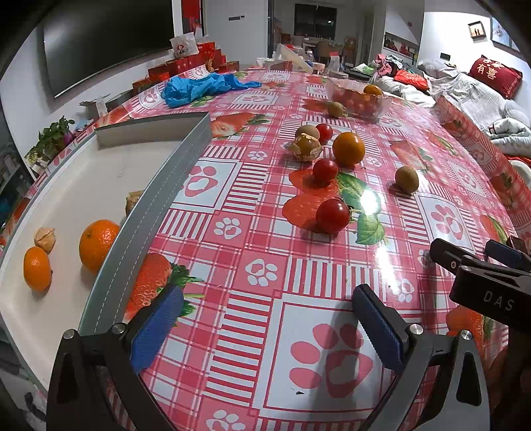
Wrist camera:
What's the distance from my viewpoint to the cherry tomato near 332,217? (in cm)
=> Close to 12.8 cm.
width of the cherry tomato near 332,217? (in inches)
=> It measures about 1.0 in.
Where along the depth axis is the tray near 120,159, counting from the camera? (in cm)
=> That's 20.1 cm.
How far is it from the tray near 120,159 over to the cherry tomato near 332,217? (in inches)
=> ~10.0 in
